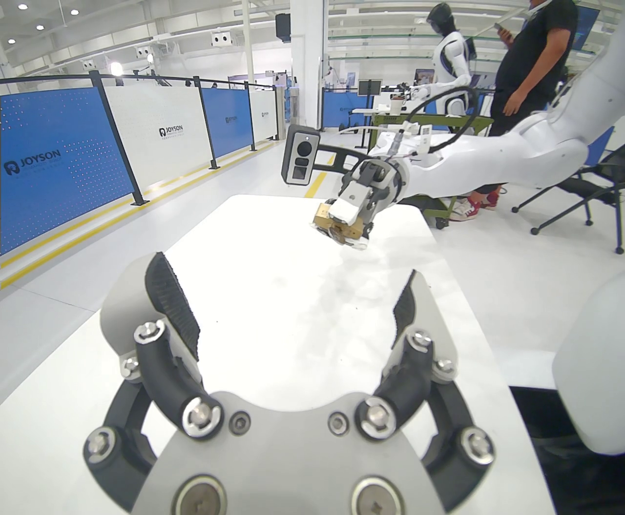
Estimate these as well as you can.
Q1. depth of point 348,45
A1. about 453.2 cm

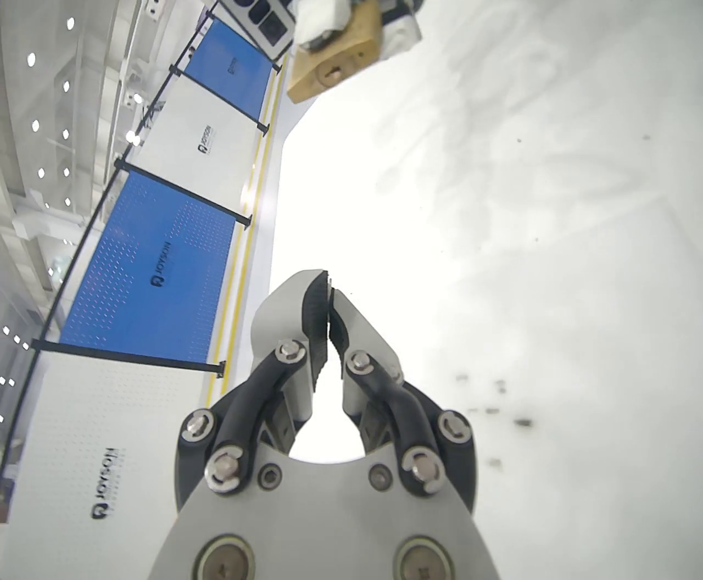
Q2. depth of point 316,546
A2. about 4.8 cm

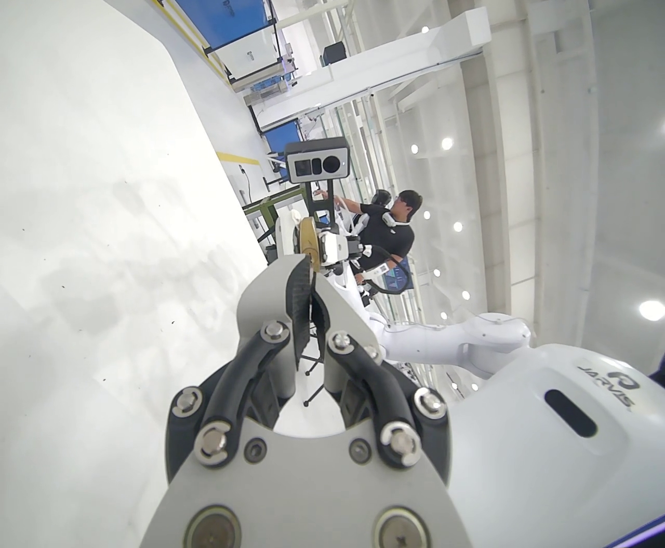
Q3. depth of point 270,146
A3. about 528.3 cm

